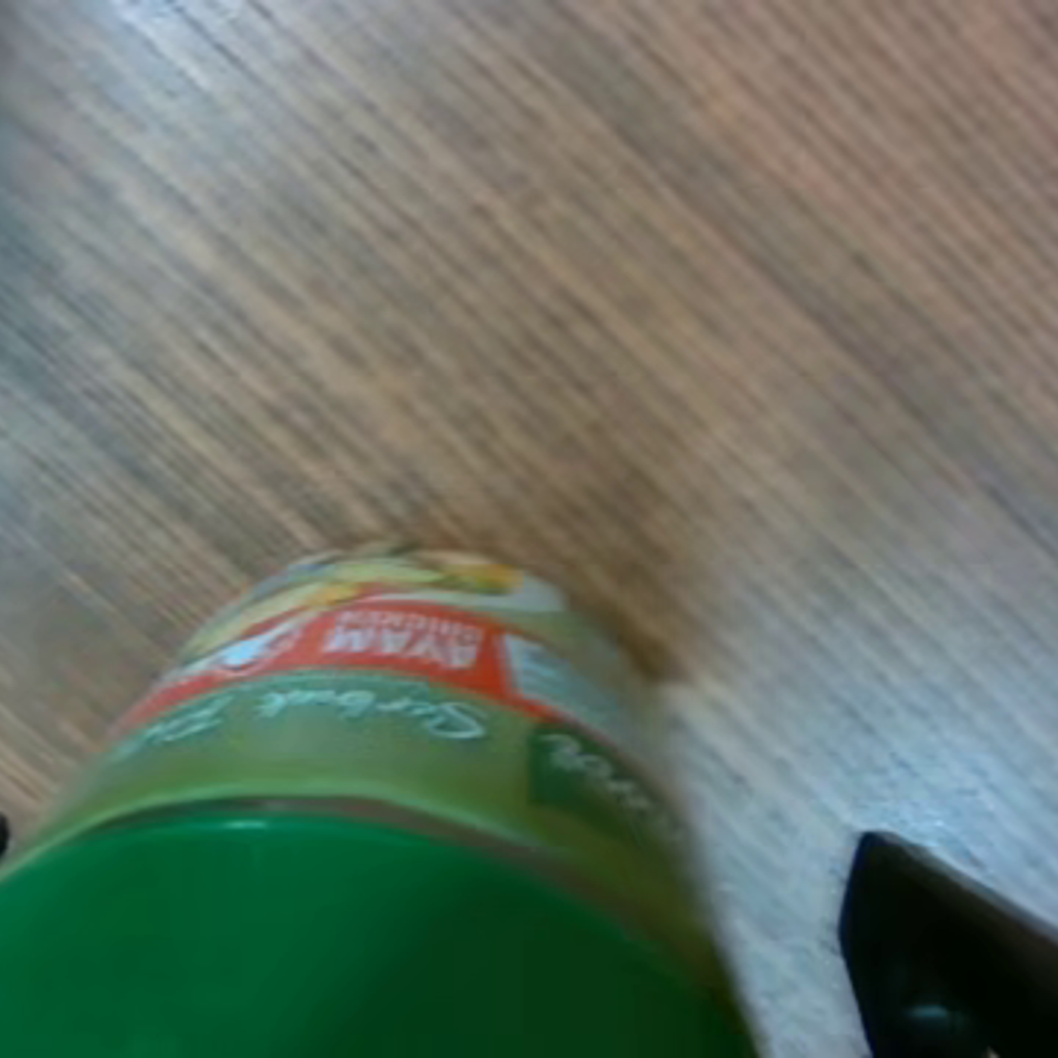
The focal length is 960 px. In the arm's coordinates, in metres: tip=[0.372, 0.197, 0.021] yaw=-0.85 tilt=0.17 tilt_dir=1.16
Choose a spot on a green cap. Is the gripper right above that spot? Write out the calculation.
Green cap: at (283, 936)
Going straight down, the gripper lands at: (438, 723)
Error right in the picture ≈ -0.004 m
Error up in the picture ≈ 0.022 m (measured in the arm's xy plane; from this camera angle, the point appears below the landing spot)
Picture right, in the arm's axes = (cos(yaw), sin(yaw)) = (cos(-0.85), sin(-0.85)) = (0.660, -0.751)
Picture up, in the arm's axes = (-sin(yaw), cos(yaw)) = (0.751, 0.660)
Move = error right * picture right + error up * picture up = -0.004 * (0.660, -0.751) + 0.022 * (0.751, 0.660) = (0.014, 0.018) m
New position = tip + move = (0.372, 0.197) + (0.014, 0.018) = (0.386, 0.215) m
Distance to move = sqrt(0.014^2 + 0.018^2) = 0.023 m
Lined up (within 0.02 m)? 0.023 >= 0.02, so no
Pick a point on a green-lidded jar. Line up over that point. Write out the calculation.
Green-lidded jar: at (354, 862)
Going straight down, the gripper lands at: (438, 723)
Error right in the picture ≈ -0.001 m
Error up in the picture ≈ 0.025 m (measured in the arm's xy plane; from this camera angle, the point appears below the landing spot)
Picture right, in the arm's axes = (cos(yaw), sin(yaw)) = (cos(-0.85), sin(-0.85)) = (0.660, -0.751)
Picture up, in the arm's axes = (-sin(yaw), cos(yaw)) = (0.751, 0.660)
Move = error right * picture right + error up * picture up = -0.001 * (0.660, -0.751) + 0.025 * (0.751, 0.660) = (0.018, 0.017) m
New position = tip + move = (0.372, 0.197) + (0.018, 0.017) = (0.390, 0.214) m
Distance to move = sqrt(0.018^2 + 0.017^2) = 0.025 m
Lined up already (within 0.02 m)? 0.025 >= 0.02, so no
